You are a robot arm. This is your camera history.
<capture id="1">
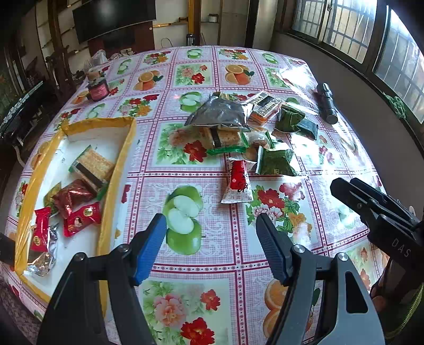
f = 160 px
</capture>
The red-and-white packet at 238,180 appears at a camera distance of nineteen centimetres.
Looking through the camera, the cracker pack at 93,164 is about twenty centimetres away.
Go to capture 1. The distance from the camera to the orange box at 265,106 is twenty-nine centimetres.
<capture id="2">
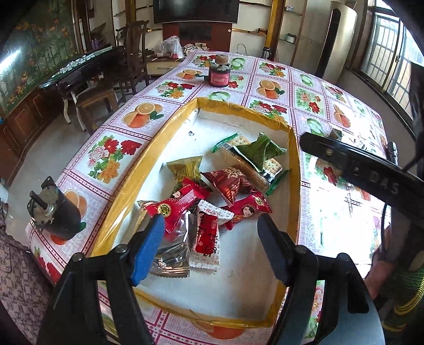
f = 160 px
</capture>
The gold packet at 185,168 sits twenty centimetres from the camera.
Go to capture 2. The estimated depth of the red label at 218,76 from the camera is thirty-seven centimetres.
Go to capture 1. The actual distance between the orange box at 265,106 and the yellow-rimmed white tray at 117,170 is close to twenty-eight centimetres.
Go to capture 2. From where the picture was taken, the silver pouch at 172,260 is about thirteen centimetres away.
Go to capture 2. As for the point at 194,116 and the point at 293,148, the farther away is the point at 194,116.
